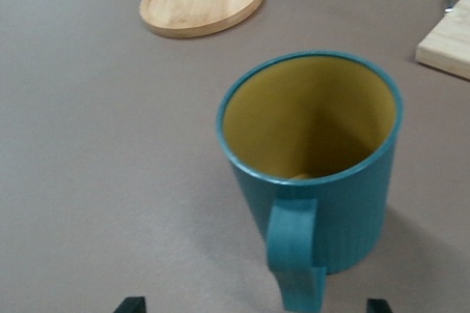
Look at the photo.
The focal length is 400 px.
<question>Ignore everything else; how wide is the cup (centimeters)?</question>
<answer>Around 6.9 cm across.</answer>
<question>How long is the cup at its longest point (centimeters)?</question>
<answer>around 11.8 cm</answer>
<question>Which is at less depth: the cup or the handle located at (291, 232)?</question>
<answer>The closer one is the handle.</answer>
